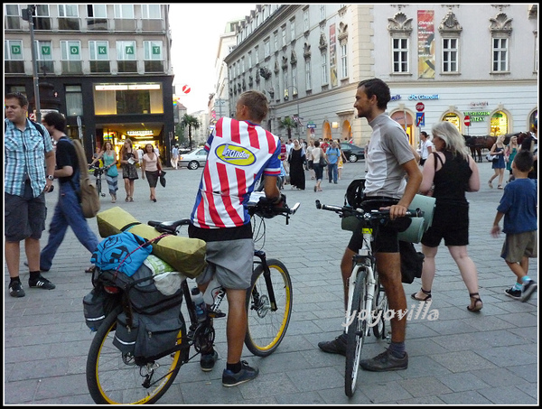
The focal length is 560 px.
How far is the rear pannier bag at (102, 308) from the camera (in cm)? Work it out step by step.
Endpoints: (118, 293), (89, 329)
Actual span ~ 25.5 cm
Span in pixels = sqrt((118 - 89)**2 + (329 - 293)**2) = 46 px
Distance = focal length * actual span / span in pixels = 560 * 25.5 / 46 = 310.4 cm
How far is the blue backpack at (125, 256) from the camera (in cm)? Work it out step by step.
Endpoints: (131, 232), (101, 271)
Actual span ~ 26.3 cm
Span in pixels = sqrt((131 - 101)**2 + (271 - 232)**2) = 49 px
Distance = focal length * actual span / span in pixels = 560 * 26.3 / 49 = 300.6 cm
